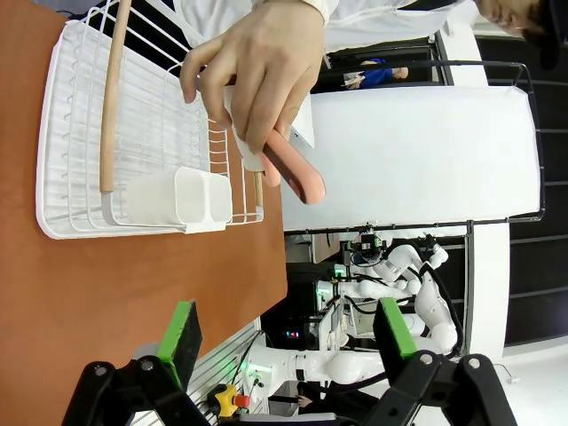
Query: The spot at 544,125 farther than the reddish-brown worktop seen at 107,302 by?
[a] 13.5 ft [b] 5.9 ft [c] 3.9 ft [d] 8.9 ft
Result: d
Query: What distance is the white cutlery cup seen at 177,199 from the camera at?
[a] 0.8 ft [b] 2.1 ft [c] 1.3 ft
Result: c
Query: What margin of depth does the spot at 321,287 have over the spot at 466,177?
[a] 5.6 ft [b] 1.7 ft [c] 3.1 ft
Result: b
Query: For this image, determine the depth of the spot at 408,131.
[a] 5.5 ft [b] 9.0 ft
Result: a
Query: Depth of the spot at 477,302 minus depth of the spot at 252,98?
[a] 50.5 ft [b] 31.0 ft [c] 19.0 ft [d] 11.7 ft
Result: d
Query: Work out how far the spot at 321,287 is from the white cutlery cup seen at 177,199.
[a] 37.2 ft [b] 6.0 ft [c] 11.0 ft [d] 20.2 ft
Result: b
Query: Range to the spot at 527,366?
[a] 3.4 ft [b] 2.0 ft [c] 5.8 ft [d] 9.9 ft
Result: d
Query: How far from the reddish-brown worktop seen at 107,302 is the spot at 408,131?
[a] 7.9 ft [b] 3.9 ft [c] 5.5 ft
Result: c
